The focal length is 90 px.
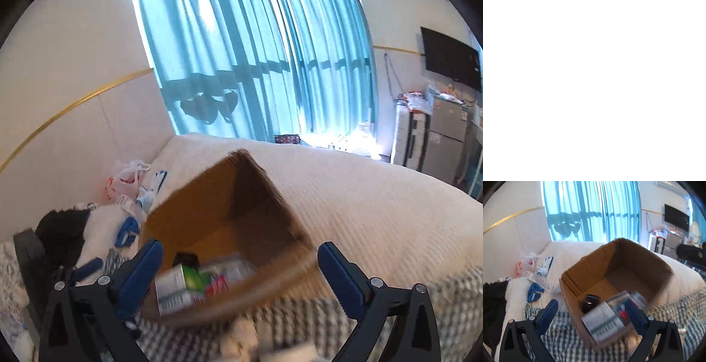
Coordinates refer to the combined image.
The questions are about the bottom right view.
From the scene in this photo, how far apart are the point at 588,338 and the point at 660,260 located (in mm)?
255

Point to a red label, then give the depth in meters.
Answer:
(623,315), 0.181 meters

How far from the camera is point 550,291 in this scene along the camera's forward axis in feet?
1.147

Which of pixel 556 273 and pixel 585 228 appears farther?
pixel 585 228

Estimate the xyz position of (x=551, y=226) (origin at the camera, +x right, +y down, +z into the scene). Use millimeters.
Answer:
(-453, -567, 768)

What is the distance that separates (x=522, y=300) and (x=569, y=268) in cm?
26.2

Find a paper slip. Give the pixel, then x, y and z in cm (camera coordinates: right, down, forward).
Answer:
(541, 281), at (-25.4, 2.8, 38.7)

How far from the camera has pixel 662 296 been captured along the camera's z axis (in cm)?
24.1

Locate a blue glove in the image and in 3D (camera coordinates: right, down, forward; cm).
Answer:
[534,292], at (-28.0, 7.8, 34.8)

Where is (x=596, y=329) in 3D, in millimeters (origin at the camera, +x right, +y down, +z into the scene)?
(12, 119, 166)

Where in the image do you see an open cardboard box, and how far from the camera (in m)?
(583, 270), 0.281 m

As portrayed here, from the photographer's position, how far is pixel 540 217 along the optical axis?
55.3 cm

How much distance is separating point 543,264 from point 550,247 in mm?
242

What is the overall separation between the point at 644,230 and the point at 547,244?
1880 mm

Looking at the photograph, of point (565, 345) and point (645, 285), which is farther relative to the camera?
point (645, 285)

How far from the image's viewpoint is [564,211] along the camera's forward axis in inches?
31.63

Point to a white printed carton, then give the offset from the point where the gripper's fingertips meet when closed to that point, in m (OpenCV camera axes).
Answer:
(602, 321), offset (0.026, 0.068, 0.043)

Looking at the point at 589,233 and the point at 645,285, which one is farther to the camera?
the point at 589,233

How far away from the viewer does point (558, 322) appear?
26.3cm

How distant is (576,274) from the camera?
27.5 cm

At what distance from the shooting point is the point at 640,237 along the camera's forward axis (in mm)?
1573

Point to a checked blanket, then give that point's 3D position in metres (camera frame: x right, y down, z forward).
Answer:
(561,337), at (-0.100, 0.202, 0.222)

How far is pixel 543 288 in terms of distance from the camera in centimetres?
36.1
